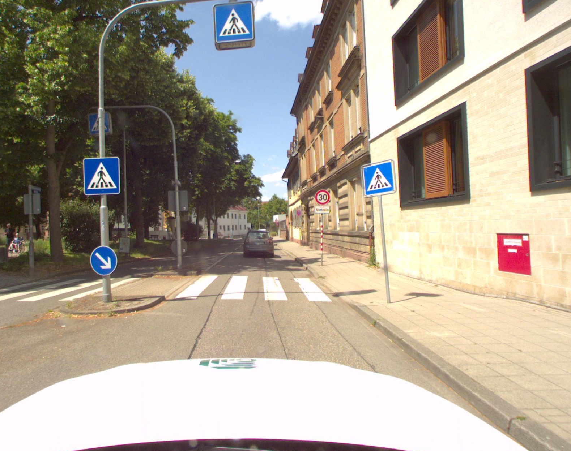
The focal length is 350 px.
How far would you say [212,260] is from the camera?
60.4 feet

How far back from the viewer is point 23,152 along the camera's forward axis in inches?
494

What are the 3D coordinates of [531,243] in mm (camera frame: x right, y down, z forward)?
(4093, 307, 6902)

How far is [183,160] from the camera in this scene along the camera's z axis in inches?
1011

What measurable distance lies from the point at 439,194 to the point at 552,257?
3431mm

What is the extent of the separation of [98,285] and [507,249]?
398 inches

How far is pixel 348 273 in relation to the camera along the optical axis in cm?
1235

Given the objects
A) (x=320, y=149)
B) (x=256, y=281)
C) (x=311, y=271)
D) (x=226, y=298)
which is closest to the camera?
(x=226, y=298)

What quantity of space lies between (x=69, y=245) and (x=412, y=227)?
18.4 metres

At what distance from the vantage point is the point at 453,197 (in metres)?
8.74

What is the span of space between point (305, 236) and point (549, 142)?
23808mm

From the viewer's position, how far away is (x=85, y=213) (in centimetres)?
1898

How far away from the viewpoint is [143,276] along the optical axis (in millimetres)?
11469

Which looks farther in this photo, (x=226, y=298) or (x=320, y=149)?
(x=320, y=149)

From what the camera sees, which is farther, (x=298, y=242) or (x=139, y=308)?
(x=298, y=242)

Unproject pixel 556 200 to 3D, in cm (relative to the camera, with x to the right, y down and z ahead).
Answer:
(416, -38, 643)

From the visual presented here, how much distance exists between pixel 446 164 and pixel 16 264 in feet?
53.8

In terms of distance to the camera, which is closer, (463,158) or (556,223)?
(556,223)

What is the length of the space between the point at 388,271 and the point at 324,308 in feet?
18.2

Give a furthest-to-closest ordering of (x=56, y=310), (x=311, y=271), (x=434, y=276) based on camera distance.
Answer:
(x=311, y=271) → (x=434, y=276) → (x=56, y=310)

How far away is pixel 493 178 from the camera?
300 inches

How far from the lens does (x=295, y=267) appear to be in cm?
1486

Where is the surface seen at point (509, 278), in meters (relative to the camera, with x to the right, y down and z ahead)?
(4.03, 0.98, 7.40)
